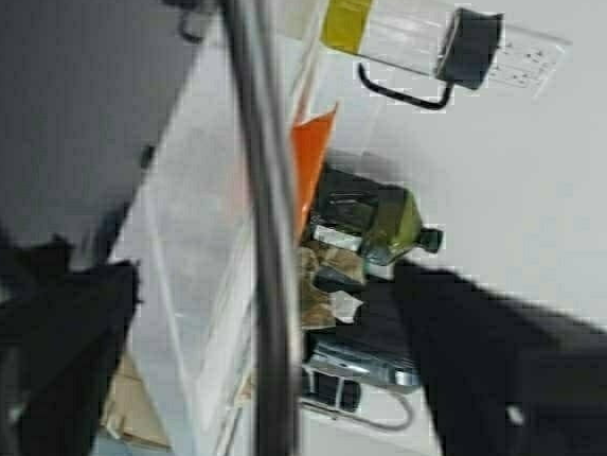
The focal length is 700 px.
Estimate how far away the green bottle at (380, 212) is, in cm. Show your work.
Actual size ~ 13.2 cm
Edges: (367, 260), (388, 186)
Size in pixels = sqrt((388 - 367)**2 + (260 - 186)**2) = 77 px
Depth = focal length * actual size / size in pixels = 700 * 13.2 / 77 = 120.0 cm
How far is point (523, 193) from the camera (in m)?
1.18
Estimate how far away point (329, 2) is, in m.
0.74
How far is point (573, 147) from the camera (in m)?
1.06
